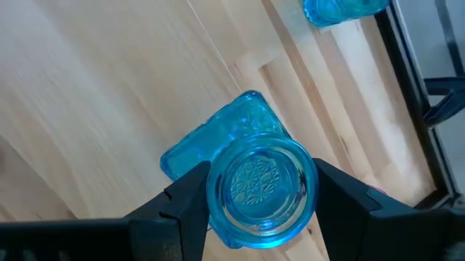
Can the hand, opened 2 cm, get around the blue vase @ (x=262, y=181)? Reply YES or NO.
NO
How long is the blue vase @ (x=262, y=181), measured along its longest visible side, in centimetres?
6.5
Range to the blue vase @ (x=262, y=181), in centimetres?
9.5
